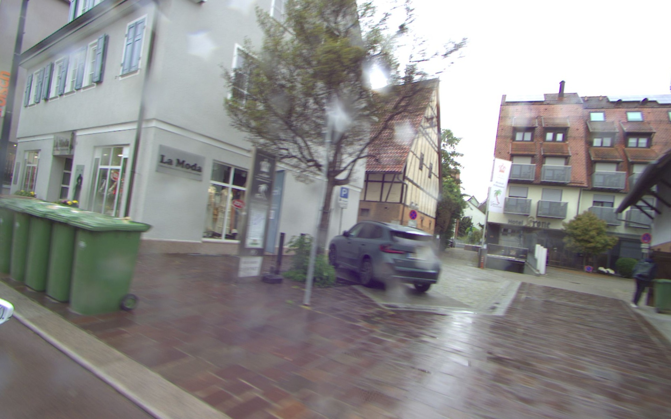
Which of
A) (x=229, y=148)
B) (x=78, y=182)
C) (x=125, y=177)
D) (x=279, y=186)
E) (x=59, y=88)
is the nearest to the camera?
(x=279, y=186)

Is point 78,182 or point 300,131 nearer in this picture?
point 300,131

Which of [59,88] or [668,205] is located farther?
[668,205]

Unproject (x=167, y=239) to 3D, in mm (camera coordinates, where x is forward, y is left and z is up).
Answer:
(8584, 4227, -497)

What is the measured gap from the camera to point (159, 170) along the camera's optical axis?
8.30 meters

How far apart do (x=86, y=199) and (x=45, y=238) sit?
6864 mm

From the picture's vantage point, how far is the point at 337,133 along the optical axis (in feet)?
19.1

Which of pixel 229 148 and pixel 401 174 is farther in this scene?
pixel 401 174

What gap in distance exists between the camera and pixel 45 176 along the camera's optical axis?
40.8 ft

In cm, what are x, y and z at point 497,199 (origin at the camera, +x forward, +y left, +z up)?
(2662, -1241, 141)

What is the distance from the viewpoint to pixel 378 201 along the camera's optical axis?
20.8 metres

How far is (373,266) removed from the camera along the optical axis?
27.4ft

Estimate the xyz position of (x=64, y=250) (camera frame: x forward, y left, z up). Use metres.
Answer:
(4.17, 3.30, -0.37)

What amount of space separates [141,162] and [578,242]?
29742 millimetres

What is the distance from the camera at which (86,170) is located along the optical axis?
1022cm

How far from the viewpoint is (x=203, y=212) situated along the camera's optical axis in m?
9.36

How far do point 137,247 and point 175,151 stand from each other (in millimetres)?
4936

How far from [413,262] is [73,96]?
12036mm

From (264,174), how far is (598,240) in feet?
93.0

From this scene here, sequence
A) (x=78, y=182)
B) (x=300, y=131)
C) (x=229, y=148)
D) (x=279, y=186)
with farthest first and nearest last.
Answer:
(x=78, y=182)
(x=229, y=148)
(x=279, y=186)
(x=300, y=131)

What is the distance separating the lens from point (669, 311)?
11.1 meters

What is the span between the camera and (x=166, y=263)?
8375 mm

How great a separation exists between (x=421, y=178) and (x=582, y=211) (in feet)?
53.9
